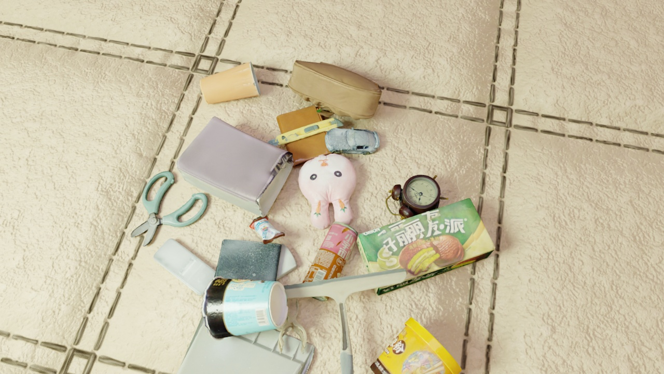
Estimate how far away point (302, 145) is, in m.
1.03
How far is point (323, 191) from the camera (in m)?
0.96
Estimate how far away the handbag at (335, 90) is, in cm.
104.6
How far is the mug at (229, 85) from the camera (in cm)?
108.9
